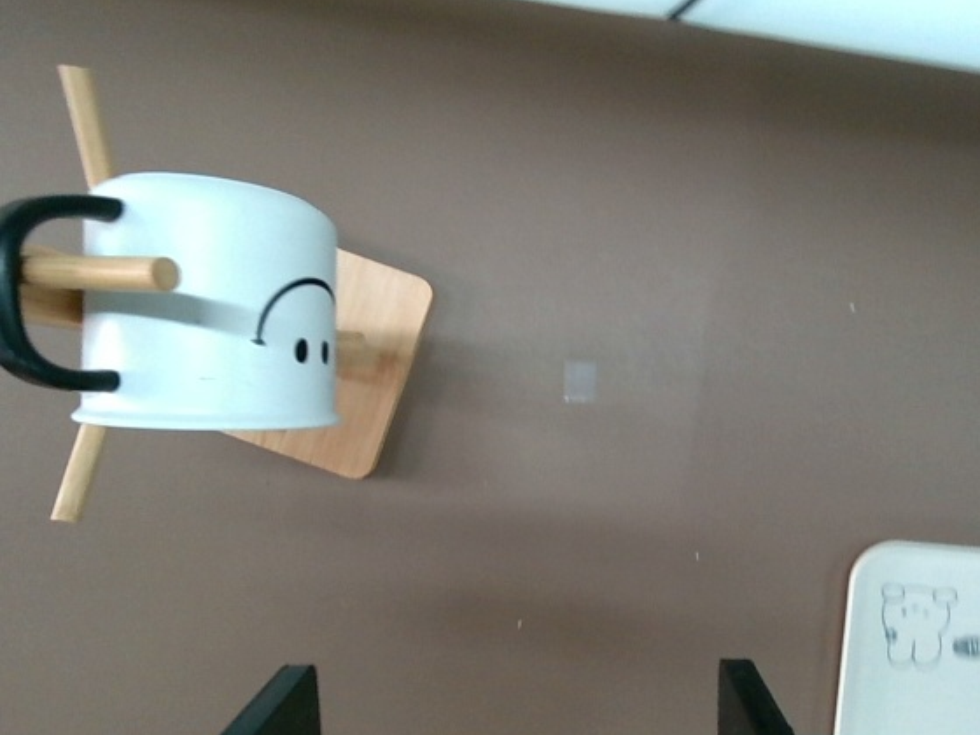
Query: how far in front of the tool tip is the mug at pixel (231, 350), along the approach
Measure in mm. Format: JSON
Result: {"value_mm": 80}
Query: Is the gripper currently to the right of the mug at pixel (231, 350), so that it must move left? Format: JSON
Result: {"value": true}
